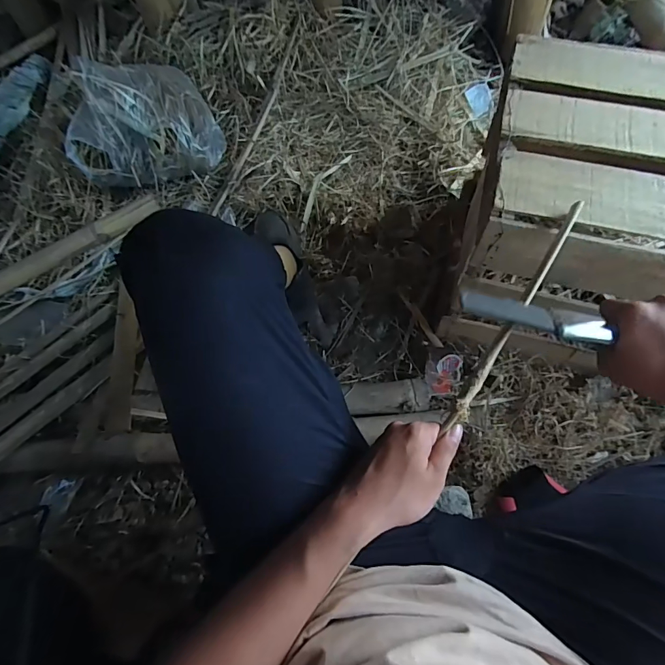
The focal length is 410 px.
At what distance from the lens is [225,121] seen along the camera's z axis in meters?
1.005

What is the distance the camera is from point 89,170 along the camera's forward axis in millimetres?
856

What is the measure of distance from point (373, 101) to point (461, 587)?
1.033 meters

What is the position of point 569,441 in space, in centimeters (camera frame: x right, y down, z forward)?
(37.7, 17.4, 65.8)

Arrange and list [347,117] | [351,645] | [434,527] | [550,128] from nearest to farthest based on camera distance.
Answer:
[351,645], [434,527], [550,128], [347,117]

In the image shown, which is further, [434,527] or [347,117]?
[347,117]

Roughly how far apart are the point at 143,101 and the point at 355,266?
0.529 m

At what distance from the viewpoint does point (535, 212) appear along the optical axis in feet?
1.540

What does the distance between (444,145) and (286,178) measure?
380 mm

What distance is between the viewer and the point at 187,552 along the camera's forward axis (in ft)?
2.073

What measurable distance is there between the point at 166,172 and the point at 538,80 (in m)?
0.723

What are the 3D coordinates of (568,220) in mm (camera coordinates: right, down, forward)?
(255, -121, 447)

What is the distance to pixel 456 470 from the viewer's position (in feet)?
2.223

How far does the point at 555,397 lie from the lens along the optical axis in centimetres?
67.6

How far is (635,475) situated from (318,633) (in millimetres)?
359

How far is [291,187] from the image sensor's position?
90.7 cm

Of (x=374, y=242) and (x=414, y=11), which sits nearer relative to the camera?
(x=374, y=242)

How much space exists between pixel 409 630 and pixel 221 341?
263mm

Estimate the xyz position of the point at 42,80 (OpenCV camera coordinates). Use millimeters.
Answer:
(-785, -682, 1120)

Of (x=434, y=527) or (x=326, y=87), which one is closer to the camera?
(x=434, y=527)

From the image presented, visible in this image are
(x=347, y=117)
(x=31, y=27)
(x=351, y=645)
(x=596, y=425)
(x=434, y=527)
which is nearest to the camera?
(x=351, y=645)

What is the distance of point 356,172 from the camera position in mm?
965

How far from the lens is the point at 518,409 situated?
2.273 feet
